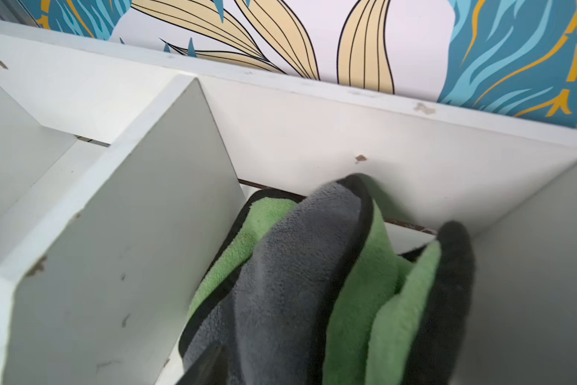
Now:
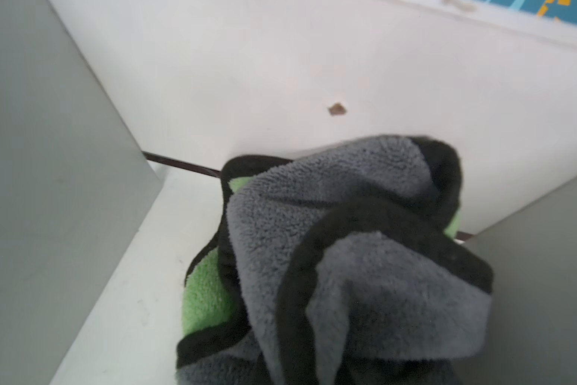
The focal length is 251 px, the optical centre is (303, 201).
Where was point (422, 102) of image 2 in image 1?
[412, 156]
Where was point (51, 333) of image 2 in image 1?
[189, 288]
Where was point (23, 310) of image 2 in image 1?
[181, 272]
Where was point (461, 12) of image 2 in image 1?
[425, 115]
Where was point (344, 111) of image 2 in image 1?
[365, 159]
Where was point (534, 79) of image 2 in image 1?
[475, 146]
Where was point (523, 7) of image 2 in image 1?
[542, 38]
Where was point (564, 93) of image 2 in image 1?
[495, 153]
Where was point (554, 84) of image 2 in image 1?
[487, 148]
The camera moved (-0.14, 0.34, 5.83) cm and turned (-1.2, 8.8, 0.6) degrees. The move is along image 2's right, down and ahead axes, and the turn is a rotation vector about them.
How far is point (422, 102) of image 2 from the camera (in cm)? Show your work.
Match in image 1: (412, 156)
Lens distortion: small, but non-square pixels can throw off triangulation
Estimated depth ≈ 7.7 cm
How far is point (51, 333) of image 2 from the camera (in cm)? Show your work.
Match in image 1: (189, 288)
Lens distortion: small, but non-square pixels can throw off triangulation
Estimated depth ≈ 10.1 cm
